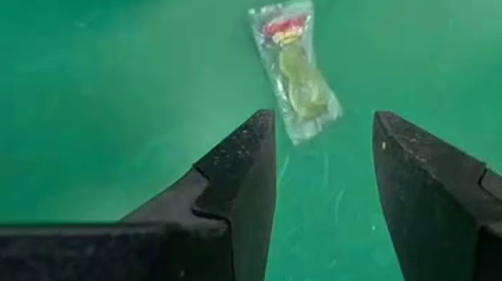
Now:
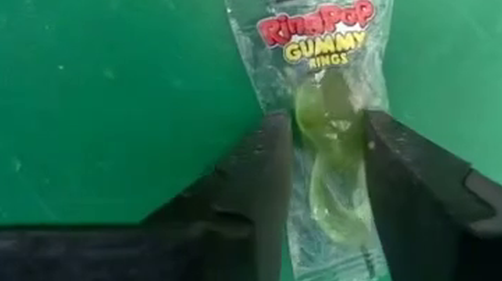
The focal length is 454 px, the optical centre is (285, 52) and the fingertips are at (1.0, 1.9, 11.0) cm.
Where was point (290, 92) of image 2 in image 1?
[278, 58]
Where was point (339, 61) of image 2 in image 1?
[294, 41]
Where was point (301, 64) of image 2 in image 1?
[280, 43]
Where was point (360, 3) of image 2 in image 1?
[300, 15]
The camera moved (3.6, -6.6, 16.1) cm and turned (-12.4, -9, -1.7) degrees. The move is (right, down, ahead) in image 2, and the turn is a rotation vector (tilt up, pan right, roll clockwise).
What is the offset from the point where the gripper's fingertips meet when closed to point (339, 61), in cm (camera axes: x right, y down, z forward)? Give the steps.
In image 1: (294, 41)
Lens distortion: small
Without the rotation = (294, 41) rotated by (12.4, 9, 1.7) degrees = (370, -59)
Shift in y = -59 - 61 = -120 px
Pixels from centre = -59 - 52 = -111 px
Depth = (focal length * move down - pixels from centre * move ahead) / shift = (454 * (-6.6) - (-111) * 16.1) / (-120) = (-2996.4 - (-1787.1)) / (-120) = -1209.3 / (-120) = 10.1 cm
Right of the camera = (x - centre x) * depth / focal length = (339 - 285) * 10.1 / 454 = 1.2 cm
Down from the camera = (y - centre y) * depth / focal length = (61 - 52) * 10.1 / 454 = 0.2 cm
From the fingertips = (right, down, depth) - fingertips = (1.2, 0.2, 10.1) - (1.0, 1.9, 11.0) = (0.2, -1.7, -0.9) cm
Between the fingers? no
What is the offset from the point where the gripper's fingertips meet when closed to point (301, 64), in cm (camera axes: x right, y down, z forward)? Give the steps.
In image 1: (280, 43)
Lens distortion: small
Without the rotation = (280, 43) rotated by (12.4, 9, 1.7) degrees = (355, -57)
Shift in y = -57 - 64 = -121 px
Pixels from centre = -57 - 52 = -109 px
Depth = (focal length * move down - pixels from centre * move ahead) / shift = (454 * (-6.6) - (-109) * 16.1) / (-121) = (-2996.4 - (-1754.9)) / (-121) = -1241.5 / (-121) = 10.3 cm
Right of the camera = (x - centre x) * depth / focal length = (301 - 285) * 10.3 / 454 = 0.4 cm
Down from the camera = (y - centre y) * depth / focal length = (64 - 52) * 10.3 / 454 = 0.3 cm
From the fingertips = (right, down, depth) - fingertips = (0.4, 0.3, 10.3) - (1.0, 1.9, 11.0) = (-0.6, -1.6, -0.7) cm
Between the fingers? maybe
